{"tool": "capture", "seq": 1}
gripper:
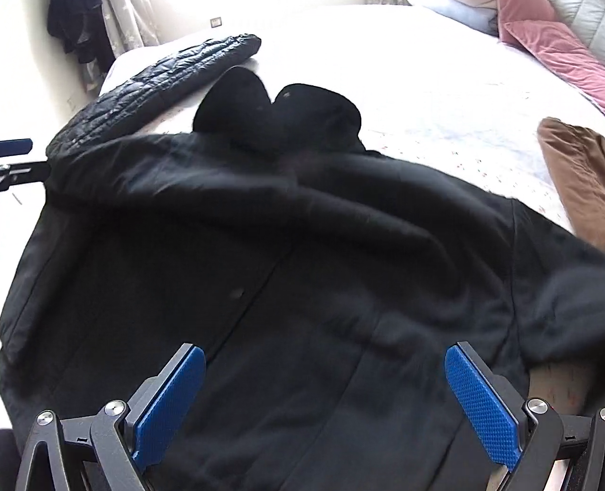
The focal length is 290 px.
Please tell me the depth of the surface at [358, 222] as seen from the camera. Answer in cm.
Estimated at 25.9 centimeters.
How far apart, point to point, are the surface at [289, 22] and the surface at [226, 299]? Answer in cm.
Just about 95.7 centimeters.
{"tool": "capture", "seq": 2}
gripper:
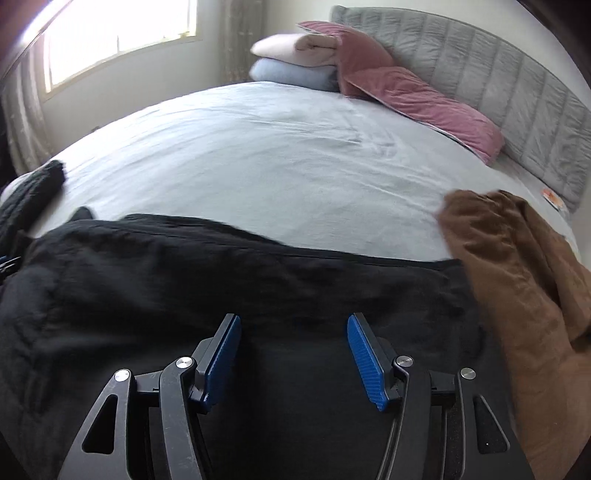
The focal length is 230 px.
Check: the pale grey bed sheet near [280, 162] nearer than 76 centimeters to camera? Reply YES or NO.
YES
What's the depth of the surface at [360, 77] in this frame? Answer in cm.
About 65.2 centimeters.
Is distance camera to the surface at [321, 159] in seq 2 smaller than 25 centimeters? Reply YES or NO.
NO
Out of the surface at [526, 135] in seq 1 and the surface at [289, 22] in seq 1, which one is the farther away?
Probably the surface at [289, 22] in seq 1.
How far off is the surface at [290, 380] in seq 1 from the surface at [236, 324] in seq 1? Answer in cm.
Straight line: 6.4 centimeters.
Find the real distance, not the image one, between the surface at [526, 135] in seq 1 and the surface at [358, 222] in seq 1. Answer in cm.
Straight line: 41.6 centimeters.
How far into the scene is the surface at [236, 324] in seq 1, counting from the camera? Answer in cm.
23.2 centimeters from the camera.
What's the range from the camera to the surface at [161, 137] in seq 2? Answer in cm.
Somewhere near 37.0 centimeters.
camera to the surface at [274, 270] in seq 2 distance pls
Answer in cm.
It's roughly 14.3 centimeters from the lens.
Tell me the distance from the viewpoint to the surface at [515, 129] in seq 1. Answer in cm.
The depth is 39.7 centimeters.
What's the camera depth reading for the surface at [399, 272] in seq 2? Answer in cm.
It's roughly 15.1 centimeters from the lens.
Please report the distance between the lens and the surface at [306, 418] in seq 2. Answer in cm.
Roughly 9.2 centimeters.
